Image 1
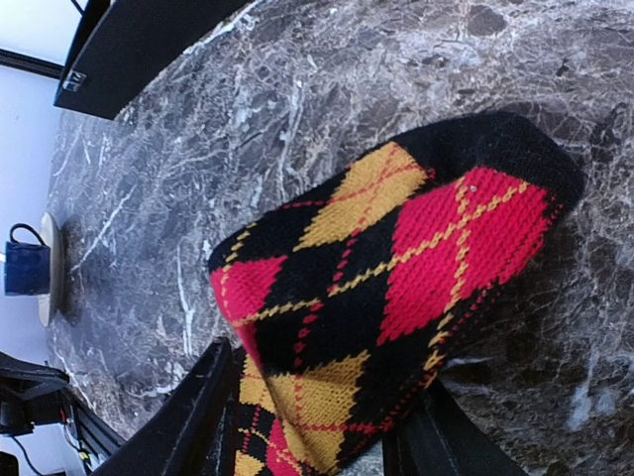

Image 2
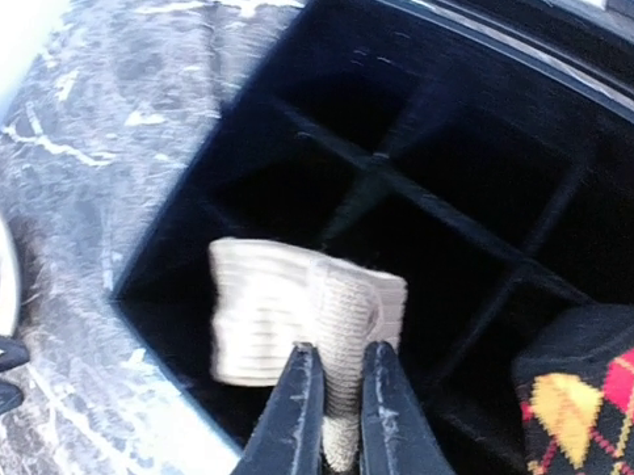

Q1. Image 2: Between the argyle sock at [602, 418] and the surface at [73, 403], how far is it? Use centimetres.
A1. 40.9

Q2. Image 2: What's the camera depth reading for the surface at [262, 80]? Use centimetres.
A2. 24.1

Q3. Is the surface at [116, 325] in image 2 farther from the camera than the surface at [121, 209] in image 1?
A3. yes

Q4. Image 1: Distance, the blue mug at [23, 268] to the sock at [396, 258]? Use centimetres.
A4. 56.3

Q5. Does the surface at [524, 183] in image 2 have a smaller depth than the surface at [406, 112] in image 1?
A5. no

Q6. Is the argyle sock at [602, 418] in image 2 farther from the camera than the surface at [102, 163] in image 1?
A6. no

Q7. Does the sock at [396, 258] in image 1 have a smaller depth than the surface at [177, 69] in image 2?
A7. yes

